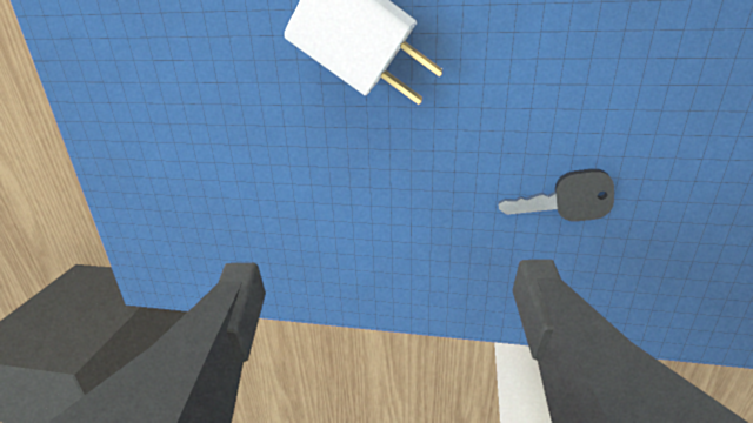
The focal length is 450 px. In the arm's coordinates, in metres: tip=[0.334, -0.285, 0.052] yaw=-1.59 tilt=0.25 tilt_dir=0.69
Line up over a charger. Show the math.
Charger: pixel (355, 40)
Spot straight below the gripper: (422, 145)
Error right in the picture ≈ -0.021 m
Error up in the picture ≈ 0.047 m
Picture right, in the arm's axes = (cos(yaw), sin(yaw)) = (cos(-1.59), sin(-1.59)) = (-0.019, -1.000)
Picture up, in the arm's axes = (-sin(yaw), cos(yaw)) = (1.000, -0.019)
Move = error right × picture right + error up × picture up = -0.021 × (-0.019, -1.000) + 0.047 × (1.000, -0.019) = (0.047, 0.020) m
New position = tip + move = (0.334, -0.285) + (0.047, 0.020) = (0.381, -0.265) m
Length of the move = √(0.047² + 0.020²) = 0.051 m
Lined up before the move (within 0.02 m)? 0.051 ≥ 0.02, so no
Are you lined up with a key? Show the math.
Key: pixel (570, 196)
Spot straight below the gripper: (422, 145)
Error right in the picture ≈ 0.063 m
Error up in the picture ≈ -0.019 m
Picture right, in the arm's axes = (cos(yaw), sin(yaw)) = (cos(-1.59), sin(-1.59)) = (-0.019, -1.000)
Picture up, in the arm's axes = (-sin(yaw), cos(yaw)) = (1.000, -0.019)
Move = error right × picture right + error up × picture up = 0.063 × (-0.019, -1.000) + (-0.019) × (1.000, -0.019) = (-0.020, -0.063) m
New position = tip + move = (0.334, -0.285) + (-0.020, -0.063) = (0.314, -0.348) m
Length of the move = √((-0.020)² + (-0.063)²) = 0.066 m
Lined up (within 0.02 m)? 0.066 ≥ 0.02, so no
